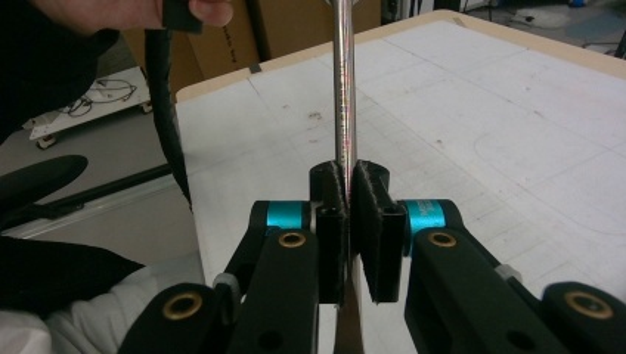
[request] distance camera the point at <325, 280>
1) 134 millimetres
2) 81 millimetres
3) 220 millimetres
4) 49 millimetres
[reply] 2
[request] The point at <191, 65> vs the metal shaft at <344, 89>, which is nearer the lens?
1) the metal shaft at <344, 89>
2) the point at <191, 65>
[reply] 1
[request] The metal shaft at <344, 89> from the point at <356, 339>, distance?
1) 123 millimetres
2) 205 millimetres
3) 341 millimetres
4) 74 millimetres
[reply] 4
